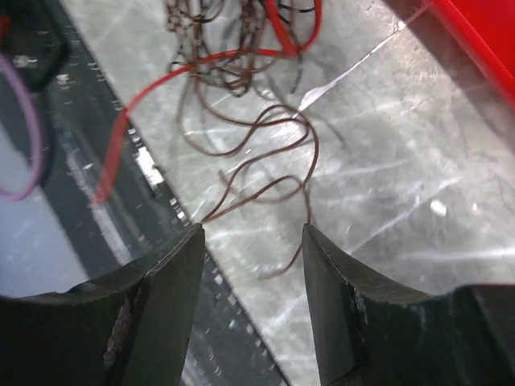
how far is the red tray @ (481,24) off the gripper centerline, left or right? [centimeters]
8.4 centimeters right
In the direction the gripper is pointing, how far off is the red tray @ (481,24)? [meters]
0.039 meters
